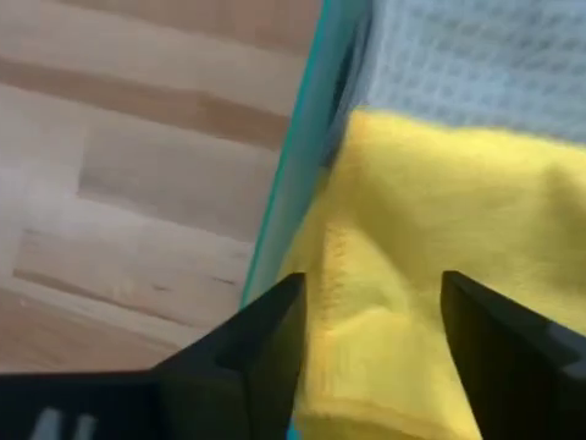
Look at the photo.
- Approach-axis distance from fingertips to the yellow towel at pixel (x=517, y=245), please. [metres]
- 0.020 metres
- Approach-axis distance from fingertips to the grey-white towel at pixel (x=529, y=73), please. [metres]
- 0.046 metres
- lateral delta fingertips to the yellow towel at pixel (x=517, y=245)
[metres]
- Right: 0.046 metres
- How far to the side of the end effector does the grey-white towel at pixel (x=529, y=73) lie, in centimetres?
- Right: 5.3 centimetres
